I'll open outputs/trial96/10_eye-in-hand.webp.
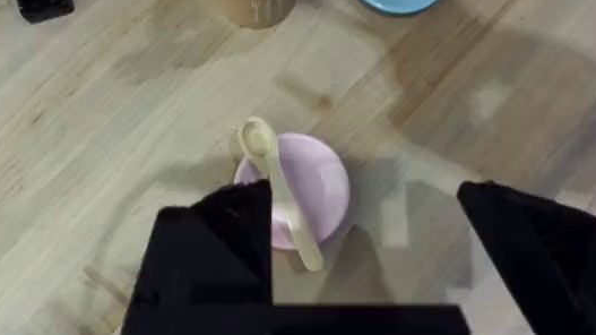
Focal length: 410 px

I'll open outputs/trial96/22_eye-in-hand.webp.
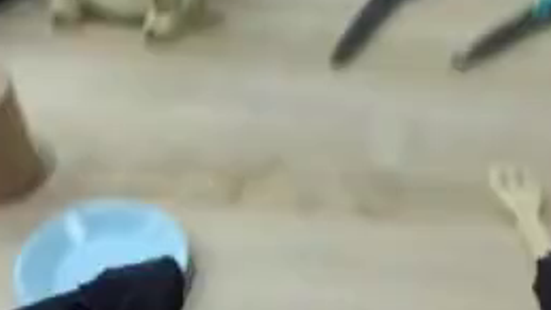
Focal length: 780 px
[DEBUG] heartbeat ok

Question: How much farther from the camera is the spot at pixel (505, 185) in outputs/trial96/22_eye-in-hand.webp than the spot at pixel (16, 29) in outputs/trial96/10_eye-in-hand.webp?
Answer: 5.0 in

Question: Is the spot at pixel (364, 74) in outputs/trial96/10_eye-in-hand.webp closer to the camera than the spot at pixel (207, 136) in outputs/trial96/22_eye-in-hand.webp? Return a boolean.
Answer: true

